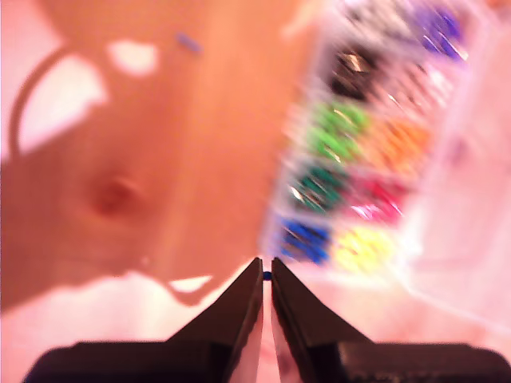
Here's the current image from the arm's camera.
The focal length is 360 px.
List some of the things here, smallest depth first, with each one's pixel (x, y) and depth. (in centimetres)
- dark blue bead: [427, 43]; 14.9 cm
- dark blue bead: [453, 28]; 15.0 cm
- dark blue bead: [446, 46]; 15.1 cm

